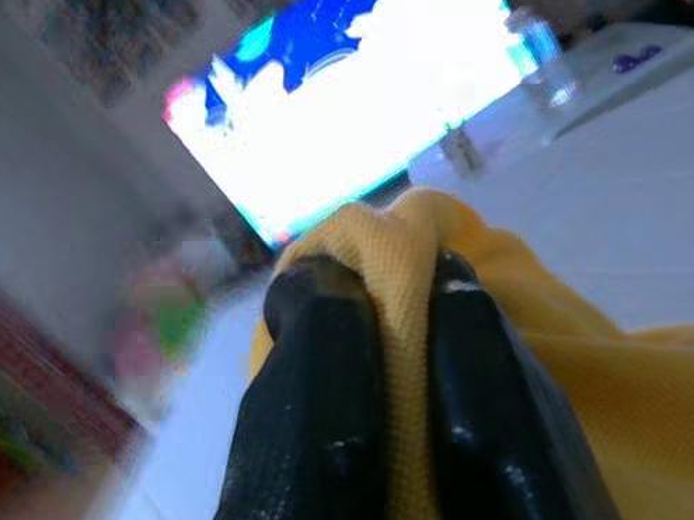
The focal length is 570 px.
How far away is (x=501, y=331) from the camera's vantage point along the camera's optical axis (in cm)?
6.5

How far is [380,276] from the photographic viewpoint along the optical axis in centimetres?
7.5

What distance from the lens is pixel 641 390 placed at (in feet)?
0.31

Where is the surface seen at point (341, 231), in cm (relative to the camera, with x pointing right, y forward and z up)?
(-0.1, 8.7, 0.4)

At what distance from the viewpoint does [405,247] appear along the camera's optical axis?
0.259 feet

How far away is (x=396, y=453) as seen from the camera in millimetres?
60

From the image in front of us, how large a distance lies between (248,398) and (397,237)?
1.25 inches

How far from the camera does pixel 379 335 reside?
6.8 centimetres

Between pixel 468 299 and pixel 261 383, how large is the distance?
0.03 metres

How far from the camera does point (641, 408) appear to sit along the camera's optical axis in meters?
0.09

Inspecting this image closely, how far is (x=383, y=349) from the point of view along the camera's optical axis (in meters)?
0.07

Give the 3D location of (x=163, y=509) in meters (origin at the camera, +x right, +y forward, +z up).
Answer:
(-0.161, 0.494, -0.219)

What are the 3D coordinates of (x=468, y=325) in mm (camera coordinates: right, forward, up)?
(14, 65, -8)

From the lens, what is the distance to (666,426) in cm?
9.3
